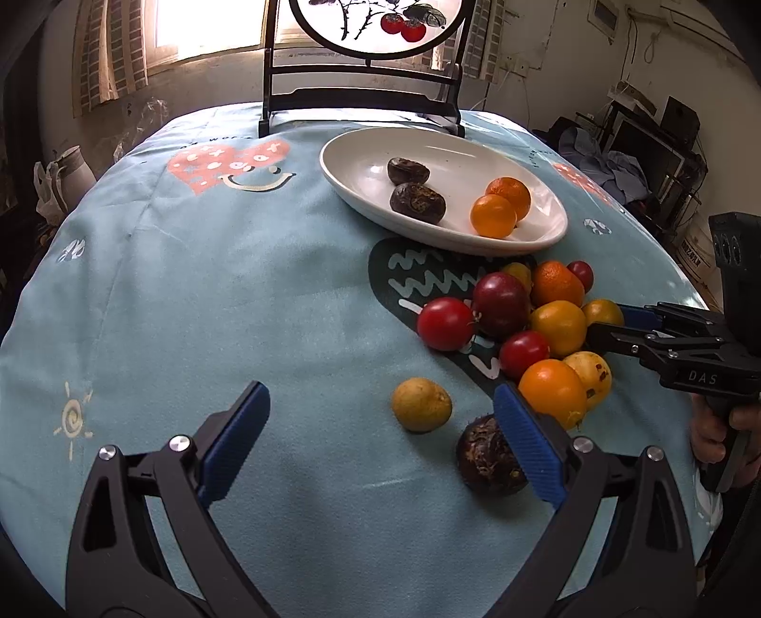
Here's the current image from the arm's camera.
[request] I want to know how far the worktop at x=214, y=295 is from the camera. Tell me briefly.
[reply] Close to 16.2 cm.
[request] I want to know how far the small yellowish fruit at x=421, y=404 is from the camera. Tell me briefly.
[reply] Close to 12.0 cm.
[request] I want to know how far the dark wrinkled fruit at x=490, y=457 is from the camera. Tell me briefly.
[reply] Close to 10.6 cm.
